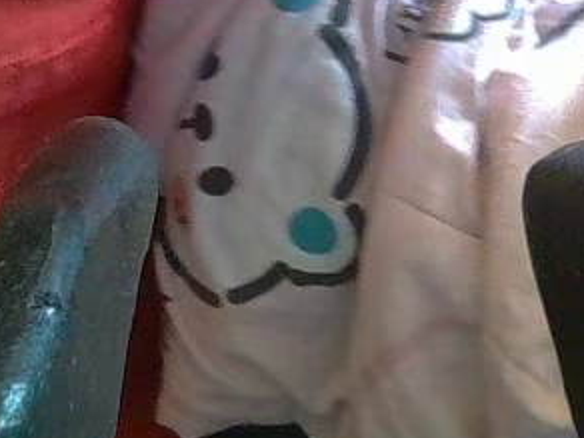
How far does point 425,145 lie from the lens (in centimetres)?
38.0

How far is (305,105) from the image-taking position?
40.2 cm

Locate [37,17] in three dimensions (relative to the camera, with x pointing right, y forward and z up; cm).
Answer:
(-11.5, 35.0, 9.0)

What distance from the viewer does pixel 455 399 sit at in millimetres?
391

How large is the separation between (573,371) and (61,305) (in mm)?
59

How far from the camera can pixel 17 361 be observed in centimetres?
6.0

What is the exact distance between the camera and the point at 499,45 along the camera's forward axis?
1.289 feet

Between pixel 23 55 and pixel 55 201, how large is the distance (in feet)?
1.01

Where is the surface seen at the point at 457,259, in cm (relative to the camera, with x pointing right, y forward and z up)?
(7.5, 37.5, -1.8)

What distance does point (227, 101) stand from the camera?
419 mm

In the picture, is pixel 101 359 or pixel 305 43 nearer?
pixel 101 359

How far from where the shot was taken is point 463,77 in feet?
1.26

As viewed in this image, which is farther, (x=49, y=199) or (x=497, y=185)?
(x=497, y=185)

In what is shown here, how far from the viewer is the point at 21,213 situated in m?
0.07

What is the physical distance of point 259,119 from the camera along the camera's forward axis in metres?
0.41

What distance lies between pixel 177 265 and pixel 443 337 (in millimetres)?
161

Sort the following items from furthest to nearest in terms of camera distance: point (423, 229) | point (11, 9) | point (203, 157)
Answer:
point (203, 157) > point (423, 229) > point (11, 9)

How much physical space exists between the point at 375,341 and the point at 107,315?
1.093ft

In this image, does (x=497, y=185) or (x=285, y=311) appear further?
(x=285, y=311)

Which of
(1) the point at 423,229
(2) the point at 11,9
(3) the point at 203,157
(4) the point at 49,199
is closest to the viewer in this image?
(4) the point at 49,199

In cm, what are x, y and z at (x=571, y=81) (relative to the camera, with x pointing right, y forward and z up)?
(13.4, 38.4, 6.6)

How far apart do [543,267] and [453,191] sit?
27.8 centimetres

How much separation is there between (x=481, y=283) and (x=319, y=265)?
0.287 feet
